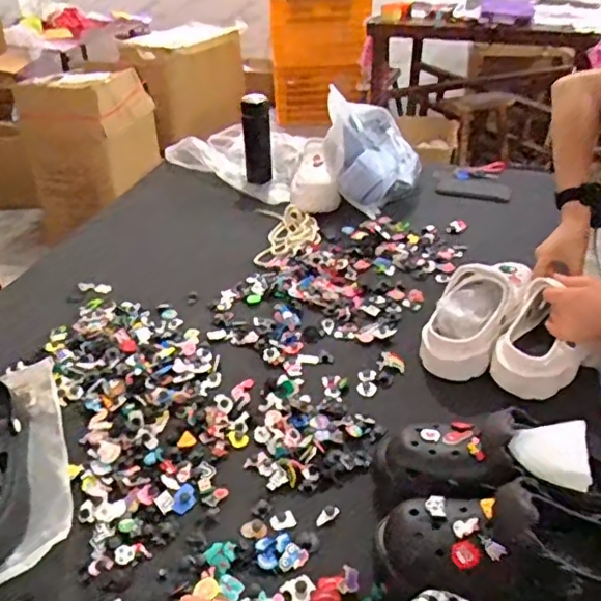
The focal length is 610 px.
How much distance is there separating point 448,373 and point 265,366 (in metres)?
0.262

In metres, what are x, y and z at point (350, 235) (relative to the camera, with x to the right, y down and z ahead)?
(0.099, -0.127, 1.198)

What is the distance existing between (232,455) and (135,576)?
180 millimetres

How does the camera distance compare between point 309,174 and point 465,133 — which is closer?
point 309,174

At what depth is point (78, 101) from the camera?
2.273 m

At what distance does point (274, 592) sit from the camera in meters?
0.609

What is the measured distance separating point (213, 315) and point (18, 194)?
193.3 centimetres

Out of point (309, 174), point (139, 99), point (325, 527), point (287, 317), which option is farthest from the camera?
point (139, 99)

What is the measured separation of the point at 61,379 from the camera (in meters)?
0.865

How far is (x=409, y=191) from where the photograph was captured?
1287 millimetres

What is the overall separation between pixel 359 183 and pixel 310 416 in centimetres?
57.8

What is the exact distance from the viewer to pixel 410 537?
58.5 centimetres

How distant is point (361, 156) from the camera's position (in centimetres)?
119.5

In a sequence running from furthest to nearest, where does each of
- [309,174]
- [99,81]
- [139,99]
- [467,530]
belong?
1. [139,99]
2. [99,81]
3. [309,174]
4. [467,530]

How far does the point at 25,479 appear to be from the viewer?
71.8 cm

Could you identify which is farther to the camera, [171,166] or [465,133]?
[465,133]

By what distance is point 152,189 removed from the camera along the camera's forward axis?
1501 millimetres

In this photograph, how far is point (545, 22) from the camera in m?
2.436

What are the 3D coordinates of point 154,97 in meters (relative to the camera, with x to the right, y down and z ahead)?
(-0.631, -0.877, 2.648)

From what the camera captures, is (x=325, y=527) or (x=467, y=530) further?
(x=325, y=527)

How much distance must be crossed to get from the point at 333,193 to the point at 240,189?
10.24 inches

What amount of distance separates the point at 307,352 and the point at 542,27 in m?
2.148

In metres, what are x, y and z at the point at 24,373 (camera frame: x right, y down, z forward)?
(-0.386, 0.102, 0.853)
